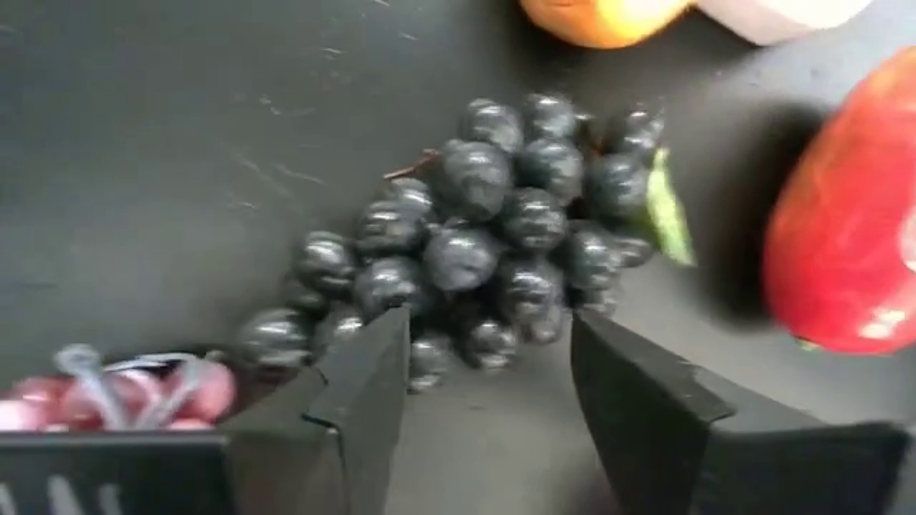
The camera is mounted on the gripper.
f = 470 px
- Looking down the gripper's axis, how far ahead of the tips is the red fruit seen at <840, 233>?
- 0.036 m
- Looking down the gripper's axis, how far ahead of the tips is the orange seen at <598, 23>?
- 0.051 m
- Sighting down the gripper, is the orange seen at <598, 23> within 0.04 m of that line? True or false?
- false
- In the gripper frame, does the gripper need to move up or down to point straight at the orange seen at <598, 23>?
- up
